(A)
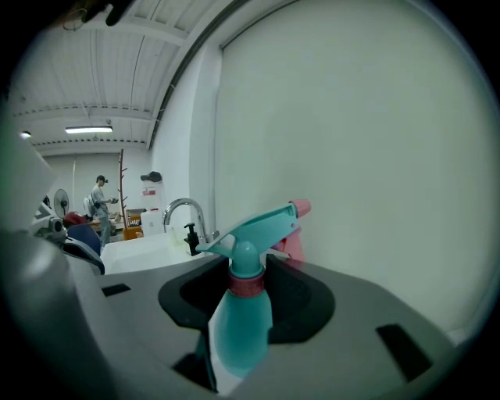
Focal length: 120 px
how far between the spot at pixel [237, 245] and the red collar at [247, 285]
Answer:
3.5cm
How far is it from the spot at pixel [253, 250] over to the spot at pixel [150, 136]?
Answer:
401.5cm
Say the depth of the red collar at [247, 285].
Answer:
8.3cm
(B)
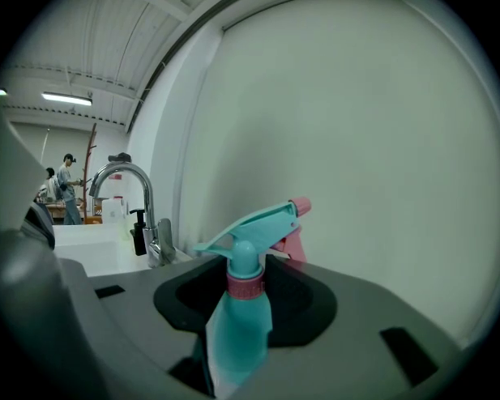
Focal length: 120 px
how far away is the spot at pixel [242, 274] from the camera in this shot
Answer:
8.8cm
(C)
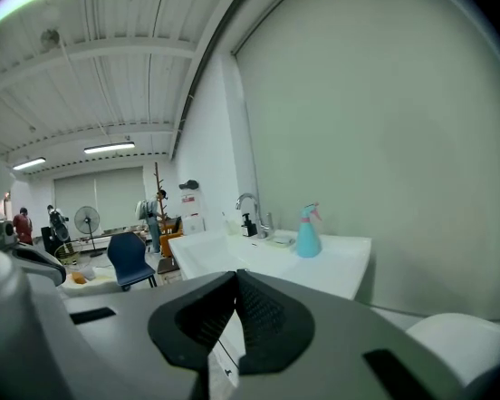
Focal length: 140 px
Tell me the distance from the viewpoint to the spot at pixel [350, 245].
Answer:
42.0cm
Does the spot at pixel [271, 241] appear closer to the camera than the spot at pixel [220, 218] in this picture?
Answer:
yes
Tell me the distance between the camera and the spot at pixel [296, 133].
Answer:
71.1cm
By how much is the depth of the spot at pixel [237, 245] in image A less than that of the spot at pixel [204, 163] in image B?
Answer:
36.3cm
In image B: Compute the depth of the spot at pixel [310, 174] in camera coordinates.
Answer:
25.5cm
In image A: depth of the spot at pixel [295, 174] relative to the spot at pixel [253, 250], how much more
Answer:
30.0cm
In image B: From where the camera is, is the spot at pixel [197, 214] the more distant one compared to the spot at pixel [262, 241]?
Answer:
yes
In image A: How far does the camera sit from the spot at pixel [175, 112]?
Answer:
94.5cm
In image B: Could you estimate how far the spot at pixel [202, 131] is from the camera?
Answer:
48.0cm
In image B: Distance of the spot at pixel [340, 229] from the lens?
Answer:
22.1cm
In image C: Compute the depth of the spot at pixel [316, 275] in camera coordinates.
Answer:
35.2cm
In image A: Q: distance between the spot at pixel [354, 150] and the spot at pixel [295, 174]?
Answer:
20.0cm
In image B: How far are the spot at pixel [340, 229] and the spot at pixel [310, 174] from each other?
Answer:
13.7cm
